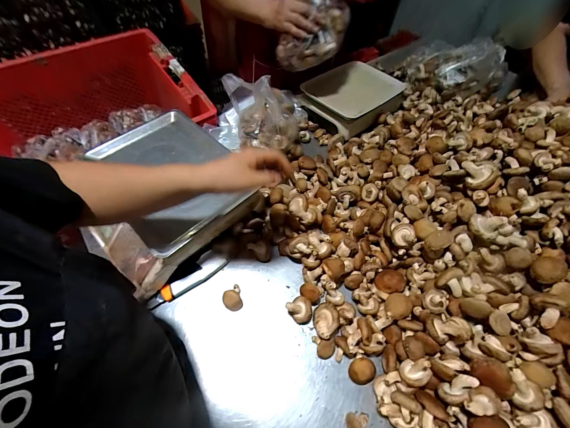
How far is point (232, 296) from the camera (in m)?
0.466
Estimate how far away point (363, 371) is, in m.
0.411
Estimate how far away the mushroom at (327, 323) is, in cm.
44.8
